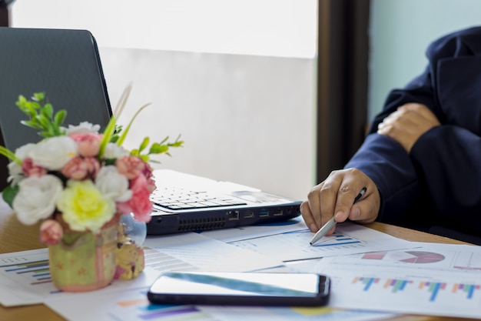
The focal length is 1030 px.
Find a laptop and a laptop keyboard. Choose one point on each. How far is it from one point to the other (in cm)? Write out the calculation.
Laptop: pixel (211, 205), depth ≈ 116.5 cm
Laptop keyboard: pixel (190, 198), depth ≈ 120.7 cm
Gap in the image plane ≈ 2.6 cm
Depth gap = 120.7 - 116.5 = 4.2 cm
Distance = √(gap in the image plane² + depth gap²) = √(2.6² + 4.2²) = 4.9 cm
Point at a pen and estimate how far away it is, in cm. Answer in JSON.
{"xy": [332, 222], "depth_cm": 112.4}
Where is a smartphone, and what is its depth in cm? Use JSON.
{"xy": [241, 289], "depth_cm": 89.1}
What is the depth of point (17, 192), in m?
0.890
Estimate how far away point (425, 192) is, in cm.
148.4
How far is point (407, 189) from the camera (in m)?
1.394
